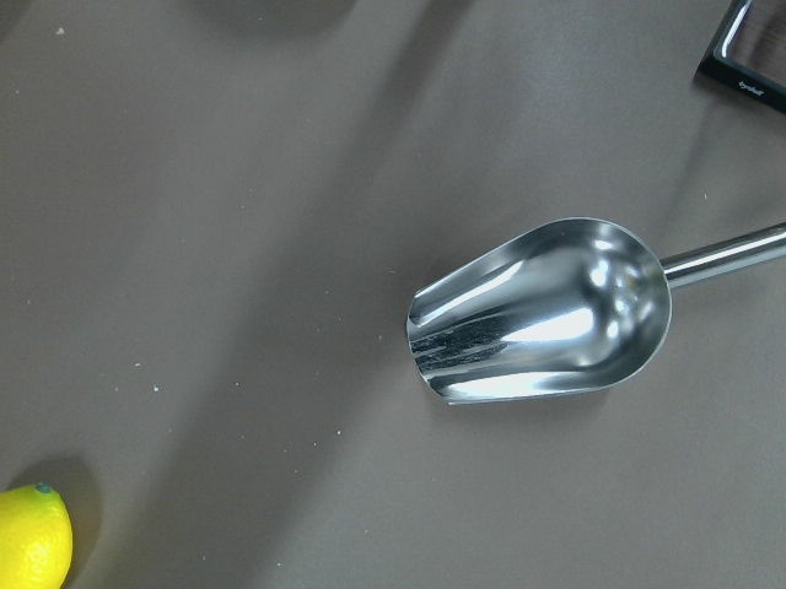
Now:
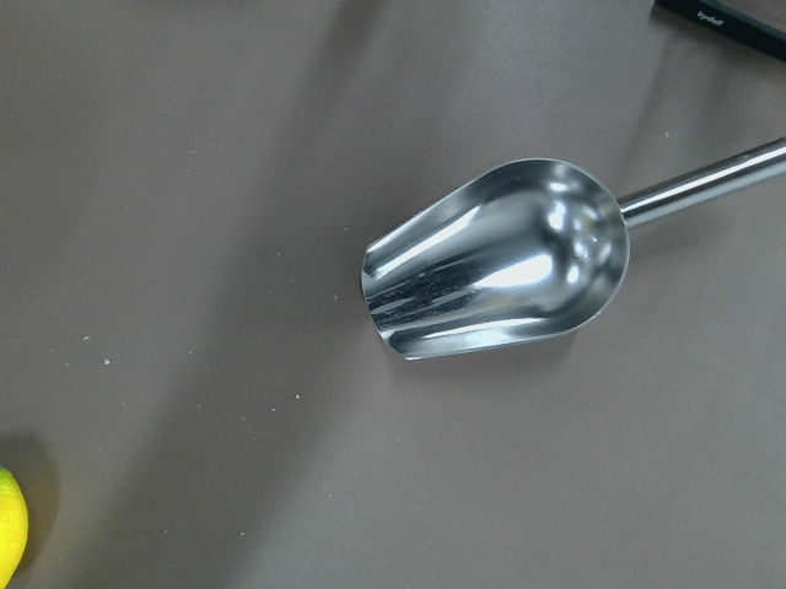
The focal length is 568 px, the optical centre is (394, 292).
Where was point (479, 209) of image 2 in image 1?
[524, 262]
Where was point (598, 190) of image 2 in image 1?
[642, 251]
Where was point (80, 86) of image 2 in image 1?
[144, 123]
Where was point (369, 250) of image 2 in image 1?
[416, 297]
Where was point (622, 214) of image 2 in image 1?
[664, 275]
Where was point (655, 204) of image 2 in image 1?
[697, 267]
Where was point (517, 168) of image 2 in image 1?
[563, 226]
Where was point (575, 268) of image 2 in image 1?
[615, 323]
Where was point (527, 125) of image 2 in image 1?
[571, 181]
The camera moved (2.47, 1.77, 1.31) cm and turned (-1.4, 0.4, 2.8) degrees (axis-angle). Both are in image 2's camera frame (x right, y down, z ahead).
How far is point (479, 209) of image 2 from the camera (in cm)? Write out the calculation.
Match in image 1: (524, 262)
Lens distortion: small
Without the rotation = (524, 262) rotated by (1.4, -0.4, -2.8) degrees = (518, 242)
Shift in x = 518 - 479 = 39 px
Pixels from centre = 518 - 394 = 124 px
Depth = (focal length * move right - pixels from centre * move ahead) / shift = (568 * 2.47 - 124 * 1.31) / 39 = (1402.96 - 162.44) / 39 = 1240.52 / 39 = 31.8 cm
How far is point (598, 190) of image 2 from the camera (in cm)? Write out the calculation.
Match in image 1: (642, 251)
Lens distortion: small
Without the rotation = (642, 251) rotated by (1.4, -0.4, -2.8) degrees = (635, 225)
Shift in x = 635 - 598 = 37 px
Pixels from centre = 635 - 394 = 241 px
Depth = (focal length * move right - pixels from centre * move ahead) / shift = (568 * 2.47 - 241 * 1.31) / 37 = (1402.96 - 315.71) / 37 = 1087.25 / 37 = 29.4 cm
